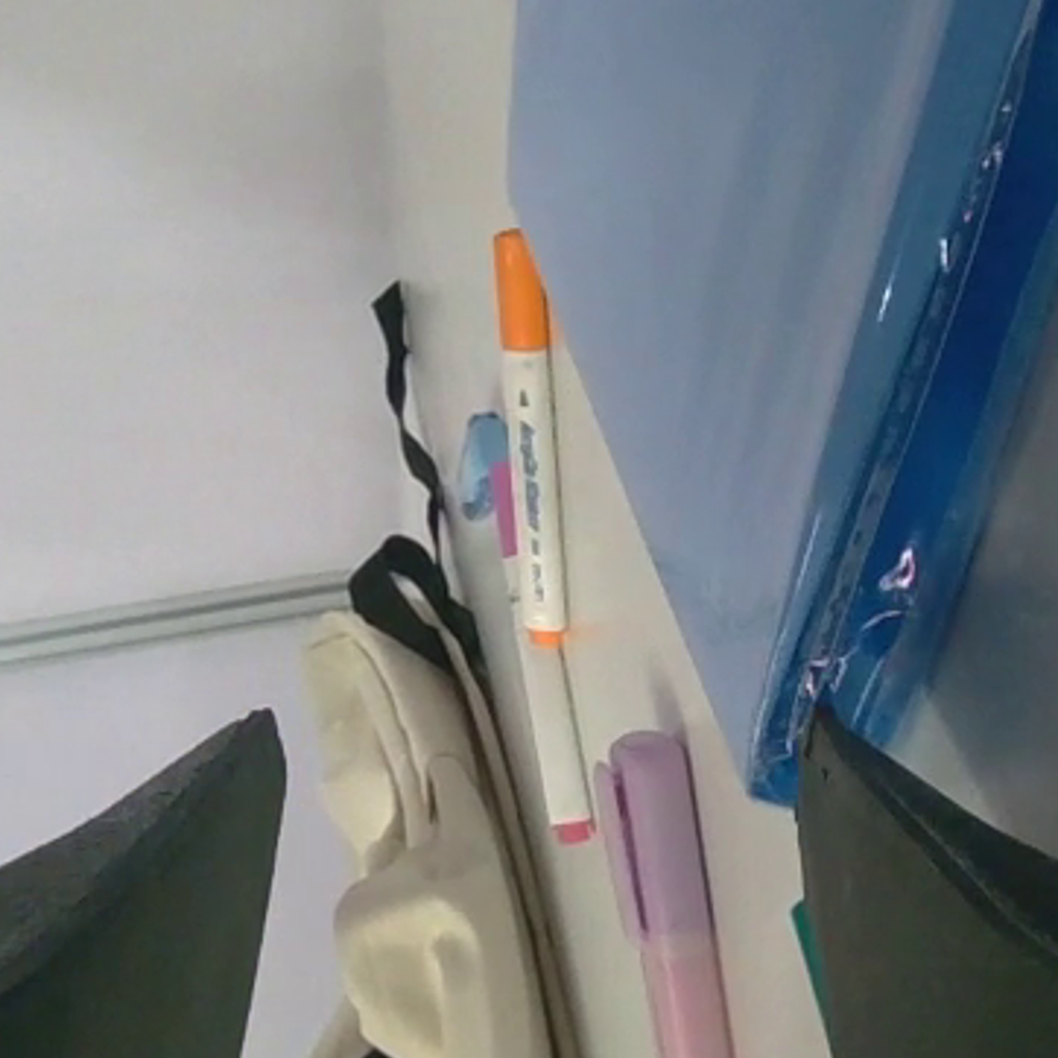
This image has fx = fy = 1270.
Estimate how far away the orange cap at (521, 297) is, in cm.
32.6
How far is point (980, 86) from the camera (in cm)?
11.2
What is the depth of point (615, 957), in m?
0.386
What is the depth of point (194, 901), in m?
0.111
